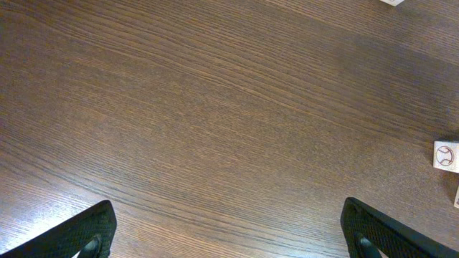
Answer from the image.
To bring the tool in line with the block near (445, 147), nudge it right.
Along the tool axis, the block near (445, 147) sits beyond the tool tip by 0.144 meters.
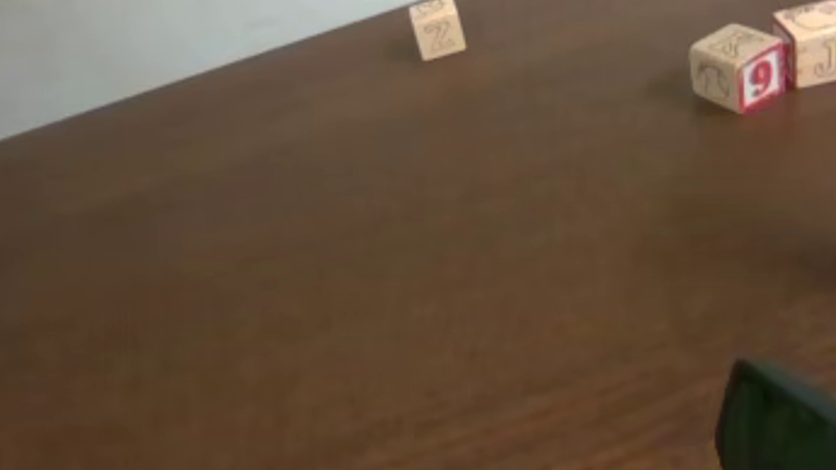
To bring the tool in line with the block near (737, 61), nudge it right.
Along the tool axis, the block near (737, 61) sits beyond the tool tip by 0.274 meters.
